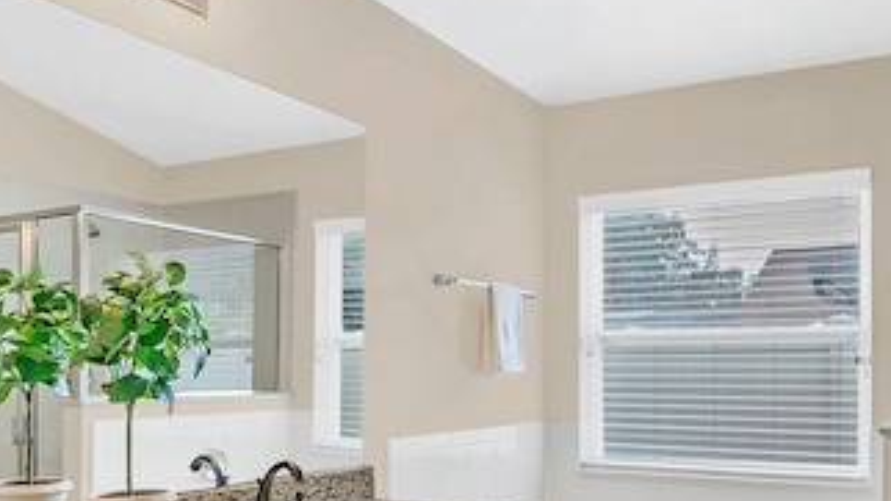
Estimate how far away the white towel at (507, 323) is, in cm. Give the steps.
Opposite edges: (507, 283), (507, 374)
Real size ≈ 35.9 cm
Apparent size = 374 − 283 = 91 px
Focal length ≈ 830 px
Depth = focal length × real size ÷ apparent size = 830 × 35.9 ÷ 91 = 327.4 cm
